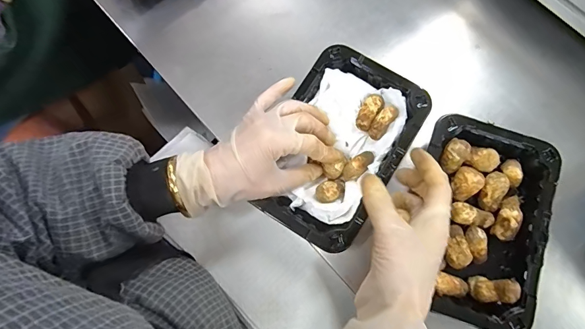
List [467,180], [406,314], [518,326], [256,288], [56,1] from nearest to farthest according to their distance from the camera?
[406,314], [518,326], [467,180], [256,288], [56,1]

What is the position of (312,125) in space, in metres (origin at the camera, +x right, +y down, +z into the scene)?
(0.021, -0.038, 0.368)

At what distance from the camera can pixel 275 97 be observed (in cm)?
38.8

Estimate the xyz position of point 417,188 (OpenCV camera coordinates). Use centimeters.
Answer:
(10.9, 2.0, 32.1)

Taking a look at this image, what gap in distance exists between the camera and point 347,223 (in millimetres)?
358

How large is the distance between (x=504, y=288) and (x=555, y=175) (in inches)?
4.79

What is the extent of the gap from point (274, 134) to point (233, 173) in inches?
1.96

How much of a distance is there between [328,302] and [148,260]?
0.19 meters

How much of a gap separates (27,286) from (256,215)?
226mm

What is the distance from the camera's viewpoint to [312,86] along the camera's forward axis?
395mm

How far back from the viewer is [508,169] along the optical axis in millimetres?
369

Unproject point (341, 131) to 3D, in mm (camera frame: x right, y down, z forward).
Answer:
(53, -35, 398)

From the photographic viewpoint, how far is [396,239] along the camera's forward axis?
0.858 feet

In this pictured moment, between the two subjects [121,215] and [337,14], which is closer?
[121,215]

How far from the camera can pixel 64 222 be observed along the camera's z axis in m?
0.34

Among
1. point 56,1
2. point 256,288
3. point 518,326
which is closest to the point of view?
point 518,326

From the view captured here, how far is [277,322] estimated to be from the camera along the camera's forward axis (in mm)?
407

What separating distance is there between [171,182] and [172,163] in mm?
18

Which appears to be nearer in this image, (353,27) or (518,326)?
(518,326)

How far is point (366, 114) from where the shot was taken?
15.20 inches

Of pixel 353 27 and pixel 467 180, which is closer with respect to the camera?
pixel 467 180

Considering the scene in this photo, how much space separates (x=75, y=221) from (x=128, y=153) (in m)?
0.07

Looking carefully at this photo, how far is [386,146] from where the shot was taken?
1.234 feet
